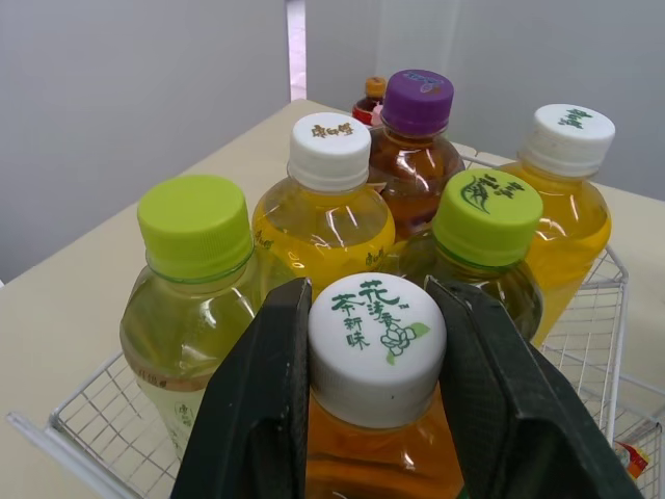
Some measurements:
The range from the camera to the surface at x=568, y=168 is 6.1 inches.
The surface at x=317, y=264 appears at a camera distance of 6.3 inches.
The estimated depth of the surface at x=528, y=228 from the camera is 4.6 inches.
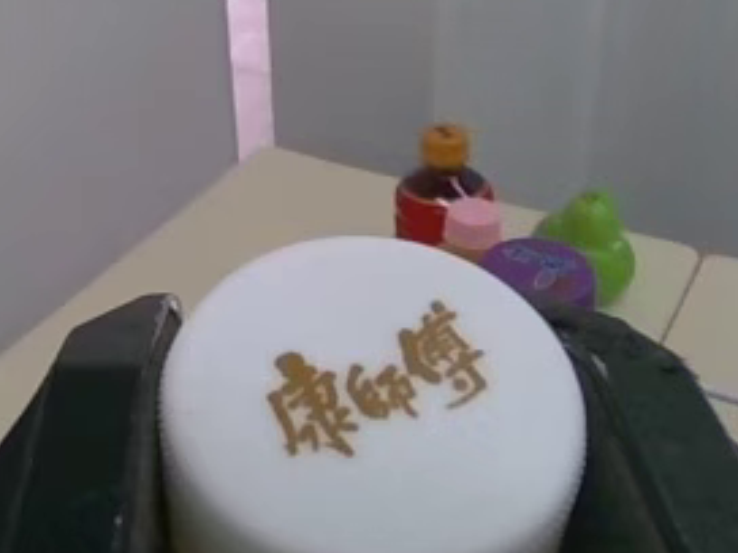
The range from the camera to the surface at x=446, y=74 is 40.1 inches.
The surface at x=302, y=172 appears at a camera distance of 35.5 inches.
The estimated depth of the surface at x=4, y=516 from the camera is 2.5 inches.
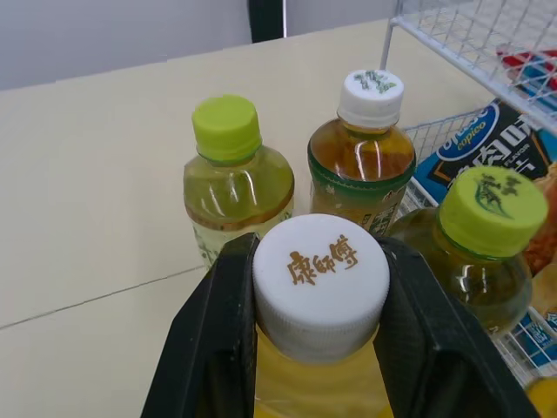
The range from the camera to the surface at x=253, y=162 is 6.6 inches.
The surface at x=300, y=340 appears at a camera distance of 2.8 inches.
The estimated depth of the surface at x=410, y=305 from the camera is 2.5 inches.
